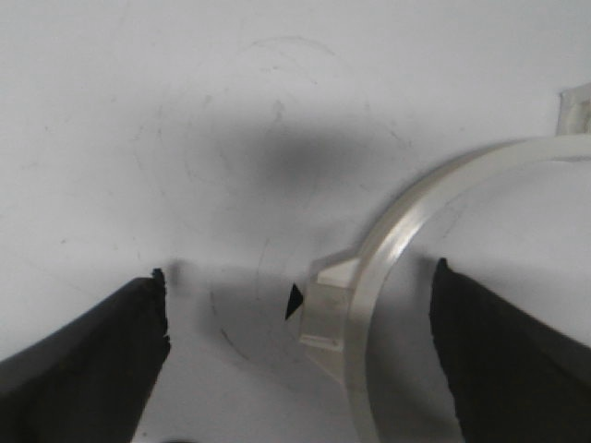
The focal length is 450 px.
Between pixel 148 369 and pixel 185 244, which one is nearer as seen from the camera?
pixel 148 369

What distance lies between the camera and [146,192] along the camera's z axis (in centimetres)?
13.8

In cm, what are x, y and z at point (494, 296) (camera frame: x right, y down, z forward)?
(4.2, 2.0, 9.7)

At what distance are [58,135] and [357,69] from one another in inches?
3.65

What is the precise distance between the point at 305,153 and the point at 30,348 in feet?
0.285

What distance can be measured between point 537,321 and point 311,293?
6.7 cm

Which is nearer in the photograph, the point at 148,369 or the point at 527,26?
the point at 148,369

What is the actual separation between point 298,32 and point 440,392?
4.63 inches

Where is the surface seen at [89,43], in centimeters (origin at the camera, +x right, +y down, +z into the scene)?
(-6.3, -4.7, 13.8)

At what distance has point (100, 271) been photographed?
0.454 ft

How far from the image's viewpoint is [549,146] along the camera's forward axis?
5.29 inches

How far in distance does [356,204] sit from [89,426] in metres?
0.089

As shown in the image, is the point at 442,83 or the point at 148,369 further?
the point at 442,83

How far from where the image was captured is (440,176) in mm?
133

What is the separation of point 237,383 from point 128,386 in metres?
0.049

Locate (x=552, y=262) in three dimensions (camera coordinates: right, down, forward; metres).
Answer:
(0.078, 0.019, 0.138)

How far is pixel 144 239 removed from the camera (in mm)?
138

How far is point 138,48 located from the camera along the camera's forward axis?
138 mm

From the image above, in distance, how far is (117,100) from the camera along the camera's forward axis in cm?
13.8

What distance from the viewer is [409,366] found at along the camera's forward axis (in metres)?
0.139

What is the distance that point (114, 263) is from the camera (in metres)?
0.138
